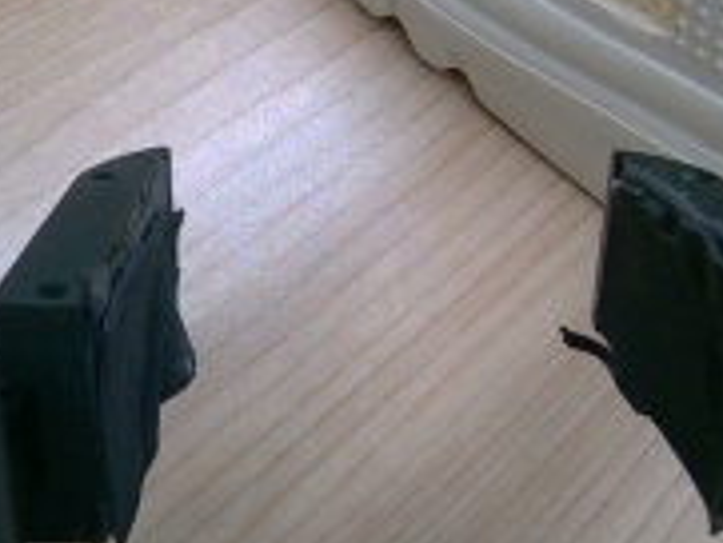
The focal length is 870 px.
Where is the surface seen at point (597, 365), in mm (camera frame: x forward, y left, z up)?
(162, -42, -17)

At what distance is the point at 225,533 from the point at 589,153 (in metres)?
0.091

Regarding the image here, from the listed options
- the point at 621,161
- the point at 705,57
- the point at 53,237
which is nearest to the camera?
the point at 53,237

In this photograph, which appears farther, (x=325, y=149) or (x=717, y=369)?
(x=325, y=149)

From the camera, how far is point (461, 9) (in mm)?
152

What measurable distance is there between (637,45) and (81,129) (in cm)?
9.5

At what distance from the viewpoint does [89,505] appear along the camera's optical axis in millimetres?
78

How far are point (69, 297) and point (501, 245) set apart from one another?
0.345ft

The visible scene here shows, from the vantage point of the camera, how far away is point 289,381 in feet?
0.482

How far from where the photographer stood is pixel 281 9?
16.5 centimetres

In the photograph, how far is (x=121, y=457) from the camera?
0.080 m

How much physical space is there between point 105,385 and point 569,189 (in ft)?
0.383

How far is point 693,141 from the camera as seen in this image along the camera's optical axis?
5.70 inches

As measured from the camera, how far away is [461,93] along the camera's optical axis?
6.69 inches

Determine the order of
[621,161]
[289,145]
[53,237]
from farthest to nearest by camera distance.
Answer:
[289,145] → [621,161] → [53,237]

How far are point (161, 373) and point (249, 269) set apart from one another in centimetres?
5.4

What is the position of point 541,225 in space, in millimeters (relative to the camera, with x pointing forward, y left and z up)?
(166, -34, 9)

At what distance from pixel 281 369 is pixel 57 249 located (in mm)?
72

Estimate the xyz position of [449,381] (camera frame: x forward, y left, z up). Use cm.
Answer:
(15.4, -1.5, -1.9)

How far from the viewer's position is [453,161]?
0.542ft

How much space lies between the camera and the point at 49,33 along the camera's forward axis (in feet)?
0.500

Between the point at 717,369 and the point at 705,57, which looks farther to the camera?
the point at 705,57
